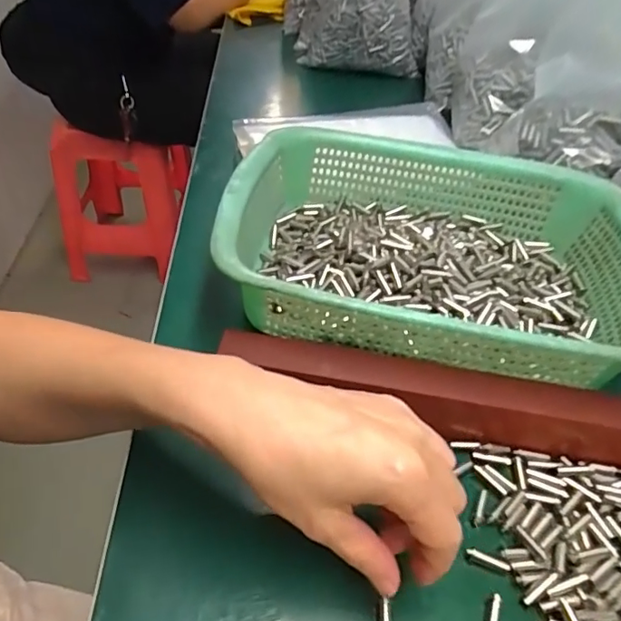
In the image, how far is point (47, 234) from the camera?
5.183 feet

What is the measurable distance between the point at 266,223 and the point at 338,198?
2.82 inches

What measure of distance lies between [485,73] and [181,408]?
54.6 centimetres

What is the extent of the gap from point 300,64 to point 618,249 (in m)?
0.580

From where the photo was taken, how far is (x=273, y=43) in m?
0.910

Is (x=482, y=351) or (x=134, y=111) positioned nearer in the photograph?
(x=482, y=351)

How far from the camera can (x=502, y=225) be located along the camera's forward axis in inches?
19.04

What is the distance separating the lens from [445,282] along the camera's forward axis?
37.4 centimetres

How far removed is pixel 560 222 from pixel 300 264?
0.751 ft

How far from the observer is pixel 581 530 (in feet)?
0.966

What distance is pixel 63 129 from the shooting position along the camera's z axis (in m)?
1.226

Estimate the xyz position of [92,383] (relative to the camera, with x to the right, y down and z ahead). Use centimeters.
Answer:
(-10.5, 3.5, 24.2)

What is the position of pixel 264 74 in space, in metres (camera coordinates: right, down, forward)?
(-0.077, -0.379, 0.838)

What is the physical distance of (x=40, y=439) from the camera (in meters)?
0.288

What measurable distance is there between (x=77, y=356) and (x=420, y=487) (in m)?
0.169

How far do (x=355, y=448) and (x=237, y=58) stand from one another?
30.75 inches

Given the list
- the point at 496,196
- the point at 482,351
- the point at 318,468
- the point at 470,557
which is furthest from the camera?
the point at 496,196

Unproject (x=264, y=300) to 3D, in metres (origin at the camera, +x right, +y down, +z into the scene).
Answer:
(-0.031, -0.006, 0.337)

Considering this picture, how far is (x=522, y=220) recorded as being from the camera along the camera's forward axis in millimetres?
478

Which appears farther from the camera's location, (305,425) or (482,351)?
(482,351)

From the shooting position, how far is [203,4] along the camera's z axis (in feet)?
3.238

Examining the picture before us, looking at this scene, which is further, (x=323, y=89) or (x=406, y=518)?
(x=323, y=89)

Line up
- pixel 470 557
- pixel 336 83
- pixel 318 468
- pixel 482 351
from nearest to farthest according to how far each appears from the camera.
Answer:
pixel 318 468
pixel 470 557
pixel 482 351
pixel 336 83
